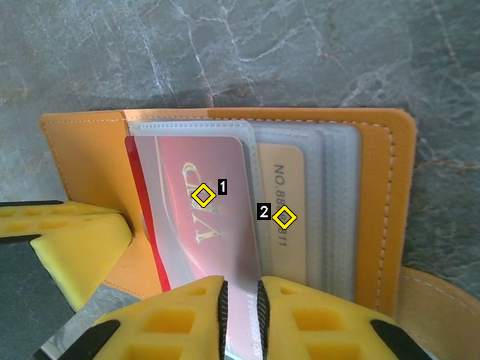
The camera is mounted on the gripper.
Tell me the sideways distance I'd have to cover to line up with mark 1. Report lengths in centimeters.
Left: 1.2 cm
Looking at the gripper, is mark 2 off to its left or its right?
Right
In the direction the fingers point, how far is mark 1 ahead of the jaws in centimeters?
About 1.0 cm
